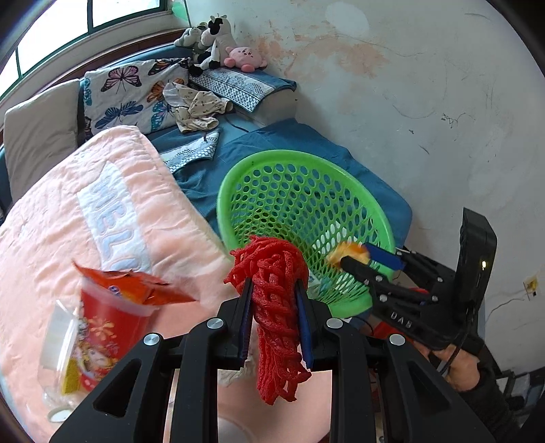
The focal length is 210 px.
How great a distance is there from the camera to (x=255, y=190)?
1.169 feet

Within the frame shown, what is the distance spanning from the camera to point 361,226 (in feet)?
1.157

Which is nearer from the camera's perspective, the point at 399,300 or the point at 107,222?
the point at 399,300

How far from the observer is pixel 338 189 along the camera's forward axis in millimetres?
367

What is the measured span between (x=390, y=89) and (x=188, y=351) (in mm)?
891

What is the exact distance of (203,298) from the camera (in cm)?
21.0

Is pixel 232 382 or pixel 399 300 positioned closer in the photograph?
pixel 399 300

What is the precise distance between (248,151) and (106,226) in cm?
62.6

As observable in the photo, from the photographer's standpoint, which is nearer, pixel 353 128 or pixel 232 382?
pixel 232 382

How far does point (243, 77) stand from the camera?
2.588ft

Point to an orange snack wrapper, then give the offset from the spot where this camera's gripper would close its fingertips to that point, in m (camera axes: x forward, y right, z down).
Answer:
(136, 283), offset (-0.012, -0.092, 0.001)

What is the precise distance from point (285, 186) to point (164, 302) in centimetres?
29.6

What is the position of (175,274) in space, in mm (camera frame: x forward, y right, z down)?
(217, -109, 49)

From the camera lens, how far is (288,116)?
914 millimetres

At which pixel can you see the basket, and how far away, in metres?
(238, 191), 0.301 metres

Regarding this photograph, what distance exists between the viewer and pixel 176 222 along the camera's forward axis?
0.249 m

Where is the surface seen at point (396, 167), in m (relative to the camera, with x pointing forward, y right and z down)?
(0.743, 0.524, -0.268)

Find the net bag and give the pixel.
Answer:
(276,307)

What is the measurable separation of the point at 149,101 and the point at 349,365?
44.75 inches

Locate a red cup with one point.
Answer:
(102, 327)

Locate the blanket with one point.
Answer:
[51, 239]

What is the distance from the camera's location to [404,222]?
71.9 cm
